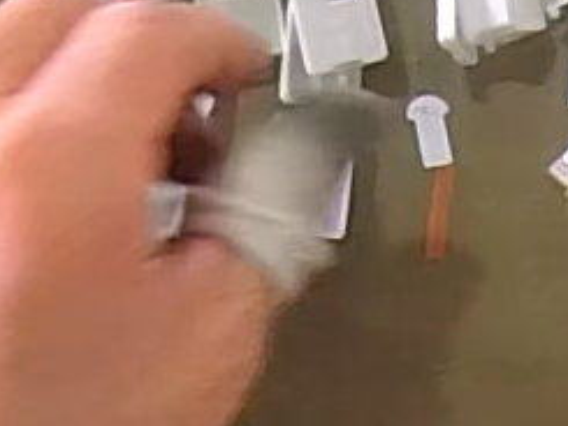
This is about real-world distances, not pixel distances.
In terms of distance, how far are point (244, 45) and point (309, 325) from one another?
73mm

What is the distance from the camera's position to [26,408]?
0.200m

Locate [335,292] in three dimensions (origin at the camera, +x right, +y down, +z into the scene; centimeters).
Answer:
(1.2, 1.8, 29.1)

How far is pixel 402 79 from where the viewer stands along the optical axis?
0.998ft

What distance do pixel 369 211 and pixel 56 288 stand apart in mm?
110

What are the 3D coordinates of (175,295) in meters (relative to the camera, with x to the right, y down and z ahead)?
(-0.018, 0.014, 0.217)

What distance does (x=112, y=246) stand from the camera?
20.4 cm

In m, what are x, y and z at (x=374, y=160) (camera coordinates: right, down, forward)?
(0.021, -0.012, 0.298)

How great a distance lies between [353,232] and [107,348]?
98mm

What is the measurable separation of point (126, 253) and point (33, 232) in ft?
0.057

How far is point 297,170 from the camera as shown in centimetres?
23.5

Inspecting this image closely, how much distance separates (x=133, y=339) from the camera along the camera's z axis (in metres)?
0.211

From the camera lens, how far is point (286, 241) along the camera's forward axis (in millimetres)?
233

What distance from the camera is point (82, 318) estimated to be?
0.204m

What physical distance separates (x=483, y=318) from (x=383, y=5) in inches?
3.13

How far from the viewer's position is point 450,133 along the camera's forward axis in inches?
11.75

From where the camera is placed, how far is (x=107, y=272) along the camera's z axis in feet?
0.670
